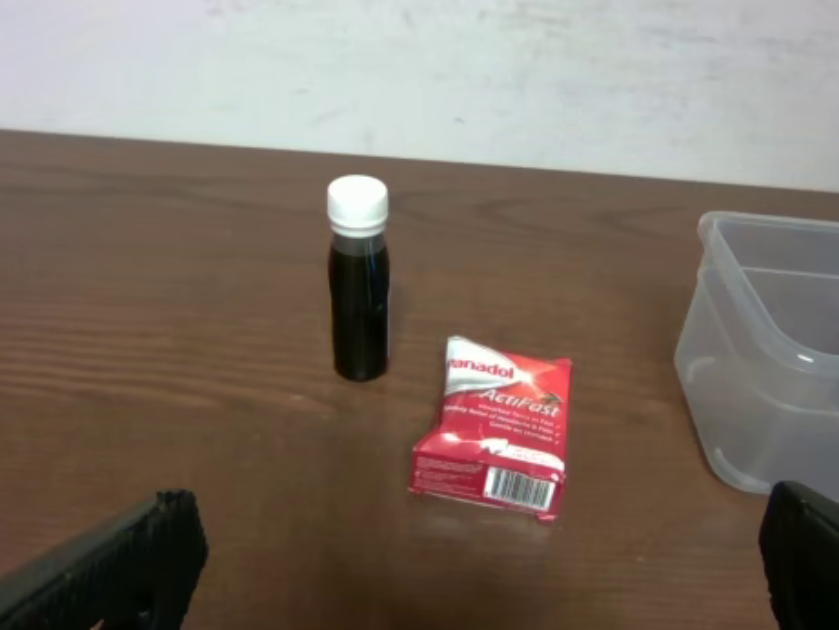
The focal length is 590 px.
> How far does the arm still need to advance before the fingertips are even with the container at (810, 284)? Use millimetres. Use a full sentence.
Along where the gripper points, the separation between its tips and the container at (810, 284) is 236 mm.
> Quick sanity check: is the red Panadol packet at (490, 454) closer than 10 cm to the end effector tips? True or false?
False
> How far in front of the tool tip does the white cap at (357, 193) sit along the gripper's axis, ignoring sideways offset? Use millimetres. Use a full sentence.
Projected onto the approach axis, the distance from the fingertips to the white cap at (357, 193) comes to 208 mm.
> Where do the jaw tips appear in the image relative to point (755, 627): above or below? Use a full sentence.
The jaw tips appear above point (755, 627) in the image.
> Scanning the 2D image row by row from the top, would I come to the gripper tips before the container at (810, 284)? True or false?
False.
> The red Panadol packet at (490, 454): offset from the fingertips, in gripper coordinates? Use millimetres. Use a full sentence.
The fingertips will meet the red Panadol packet at (490, 454) after a gripper-frame move of 10 mm right, 105 mm down and 139 mm forward.
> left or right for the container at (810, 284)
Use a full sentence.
With respect to the fingers, the container at (810, 284) is located on the right.
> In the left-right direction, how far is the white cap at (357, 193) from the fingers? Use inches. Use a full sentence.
The left/right displacement of the white cap at (357, 193) relative to the tool tip is 2.1 in left.
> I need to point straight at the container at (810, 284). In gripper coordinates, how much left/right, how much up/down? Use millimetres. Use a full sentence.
The in-plane displacement from the gripper axis to the container at (810, 284) amounts to 195 mm right and 64 mm down.
